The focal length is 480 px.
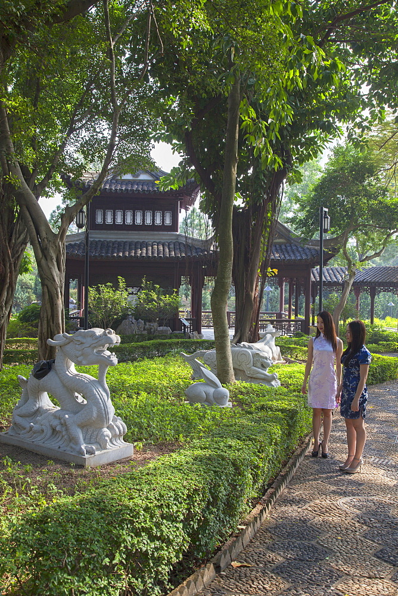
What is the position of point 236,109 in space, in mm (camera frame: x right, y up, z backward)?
(567, 2816, -7203)

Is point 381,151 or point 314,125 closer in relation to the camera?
point 314,125

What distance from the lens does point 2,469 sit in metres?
3.71

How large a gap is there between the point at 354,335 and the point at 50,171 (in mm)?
6216

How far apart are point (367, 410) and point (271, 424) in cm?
396

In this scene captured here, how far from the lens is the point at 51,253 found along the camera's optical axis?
744 centimetres

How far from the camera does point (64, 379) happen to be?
429 cm

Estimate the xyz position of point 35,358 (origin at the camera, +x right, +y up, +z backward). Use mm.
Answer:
(-4062, -1502, -11945)

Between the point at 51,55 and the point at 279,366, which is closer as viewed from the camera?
the point at 51,55

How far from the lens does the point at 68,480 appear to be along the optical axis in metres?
3.48

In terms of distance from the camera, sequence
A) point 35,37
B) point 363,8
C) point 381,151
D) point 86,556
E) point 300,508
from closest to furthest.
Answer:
point 86,556
point 300,508
point 35,37
point 363,8
point 381,151

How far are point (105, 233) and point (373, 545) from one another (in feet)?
59.1

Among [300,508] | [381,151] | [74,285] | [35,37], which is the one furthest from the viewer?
[74,285]

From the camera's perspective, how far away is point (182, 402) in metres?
6.19

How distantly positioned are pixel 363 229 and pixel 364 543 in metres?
19.3

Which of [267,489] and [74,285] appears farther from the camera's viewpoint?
[74,285]

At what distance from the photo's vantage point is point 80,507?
2.57 m

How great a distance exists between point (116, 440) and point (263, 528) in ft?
4.53

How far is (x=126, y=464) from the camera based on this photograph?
3877 mm

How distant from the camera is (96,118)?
9742 millimetres

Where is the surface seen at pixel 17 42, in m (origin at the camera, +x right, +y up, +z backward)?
(-2.24, 3.15, -5.94)

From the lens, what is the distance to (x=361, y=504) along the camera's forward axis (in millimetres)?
4031

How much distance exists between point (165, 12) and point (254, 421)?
6.17 meters
